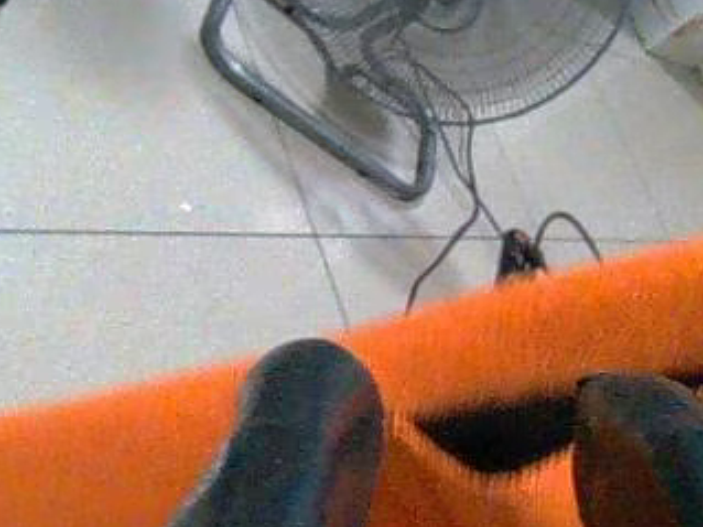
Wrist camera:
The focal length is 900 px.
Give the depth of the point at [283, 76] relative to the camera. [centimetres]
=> 123.4
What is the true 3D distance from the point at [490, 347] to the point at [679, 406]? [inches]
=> 1.1
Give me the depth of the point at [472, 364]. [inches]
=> 4.3
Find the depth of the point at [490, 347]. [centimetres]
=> 10.9
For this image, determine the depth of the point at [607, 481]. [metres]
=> 0.088
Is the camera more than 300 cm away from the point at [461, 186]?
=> no
